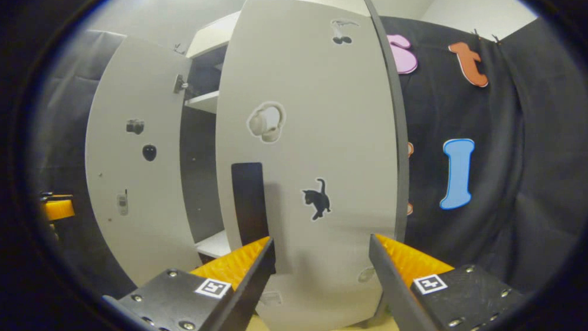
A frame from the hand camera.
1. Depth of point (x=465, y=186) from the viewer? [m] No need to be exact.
About 0.51m from the camera.
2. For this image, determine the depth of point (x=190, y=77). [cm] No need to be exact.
I'd say 42cm.
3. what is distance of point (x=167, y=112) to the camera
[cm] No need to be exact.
Point (x=167, y=112) sits about 37cm away.
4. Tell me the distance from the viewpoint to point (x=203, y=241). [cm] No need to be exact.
Depth: 48cm.
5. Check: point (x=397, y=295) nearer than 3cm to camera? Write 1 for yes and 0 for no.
0
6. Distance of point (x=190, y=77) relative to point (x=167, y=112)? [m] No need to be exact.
I get 0.15m.
